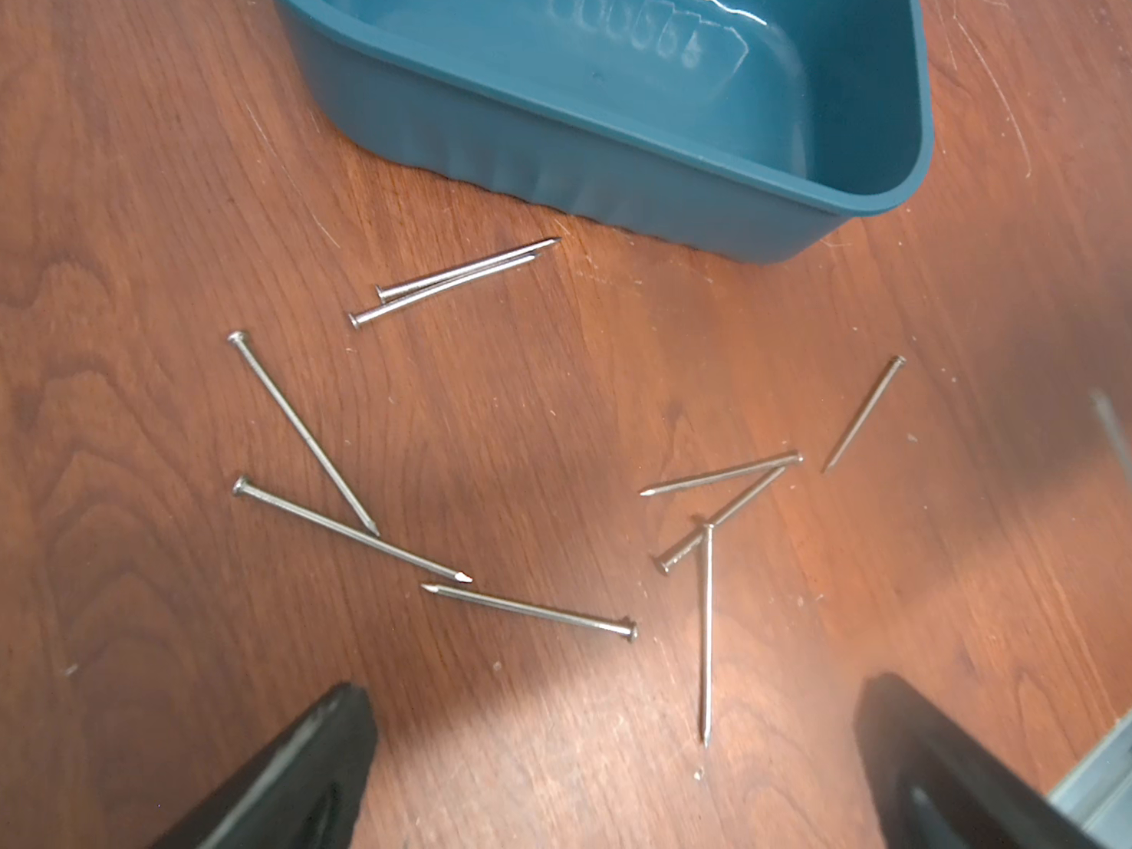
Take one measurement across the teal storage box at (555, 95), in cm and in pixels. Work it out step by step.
True span ≈ 22.9 cm
Opposite edges: (314, 95), (929, 95)
Apparent span = 929 - 314 = 615 px
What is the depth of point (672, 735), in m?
0.186
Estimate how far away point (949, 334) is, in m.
0.279
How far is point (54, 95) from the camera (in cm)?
16.6
